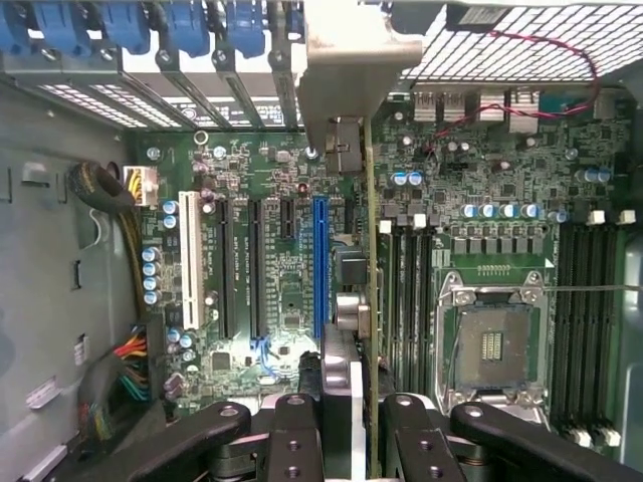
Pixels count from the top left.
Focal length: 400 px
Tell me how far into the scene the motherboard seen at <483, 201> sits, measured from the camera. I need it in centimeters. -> Somewhere near 25.8cm.
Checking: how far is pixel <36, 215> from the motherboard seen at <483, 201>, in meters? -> Just about 0.247m.
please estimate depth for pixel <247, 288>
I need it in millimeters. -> It's about 258mm away.
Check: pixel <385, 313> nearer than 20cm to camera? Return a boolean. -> false
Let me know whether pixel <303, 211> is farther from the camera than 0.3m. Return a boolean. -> false
